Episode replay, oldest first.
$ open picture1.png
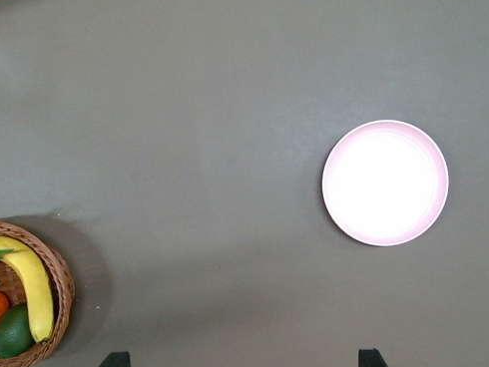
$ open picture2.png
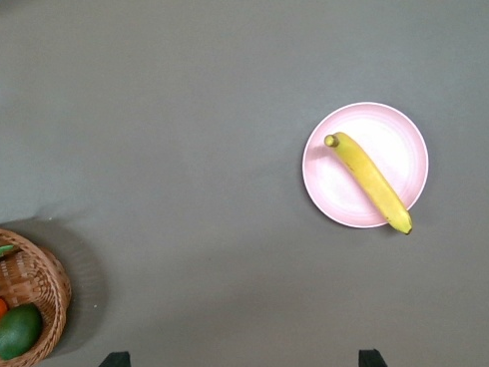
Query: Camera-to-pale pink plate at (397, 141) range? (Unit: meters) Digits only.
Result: 0.613
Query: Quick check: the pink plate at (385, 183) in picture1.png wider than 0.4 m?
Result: no
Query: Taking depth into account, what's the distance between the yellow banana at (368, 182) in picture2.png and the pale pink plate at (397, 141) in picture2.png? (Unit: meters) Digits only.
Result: 0.092
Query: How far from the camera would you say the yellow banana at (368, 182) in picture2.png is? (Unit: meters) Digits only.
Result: 0.582
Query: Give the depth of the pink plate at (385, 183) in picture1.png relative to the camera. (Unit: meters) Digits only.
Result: 0.614
